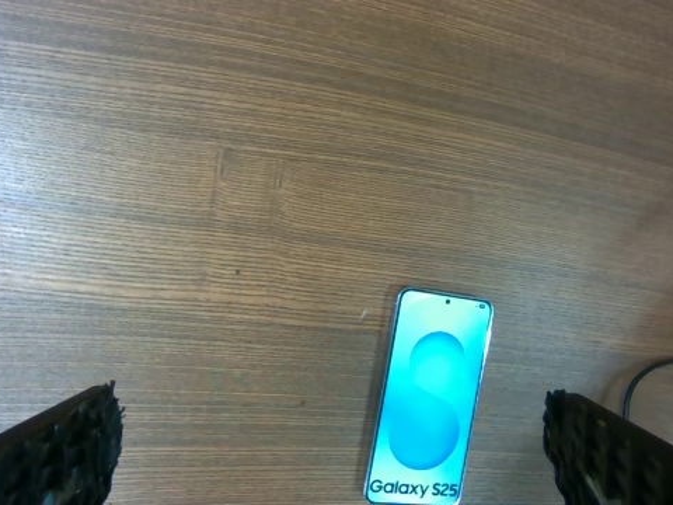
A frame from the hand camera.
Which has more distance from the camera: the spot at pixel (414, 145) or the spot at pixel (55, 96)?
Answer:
The spot at pixel (414, 145)
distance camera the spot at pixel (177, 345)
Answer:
~27.5 centimetres
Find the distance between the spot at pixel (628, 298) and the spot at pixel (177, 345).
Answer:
~33.6 centimetres
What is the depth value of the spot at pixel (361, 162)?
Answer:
~30.0 centimetres
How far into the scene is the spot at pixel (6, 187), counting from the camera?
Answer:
~25.3 centimetres
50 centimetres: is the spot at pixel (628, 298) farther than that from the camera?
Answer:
No
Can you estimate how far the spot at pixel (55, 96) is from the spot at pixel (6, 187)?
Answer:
~5.8 centimetres
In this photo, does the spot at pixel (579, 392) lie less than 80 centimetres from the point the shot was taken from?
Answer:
Yes
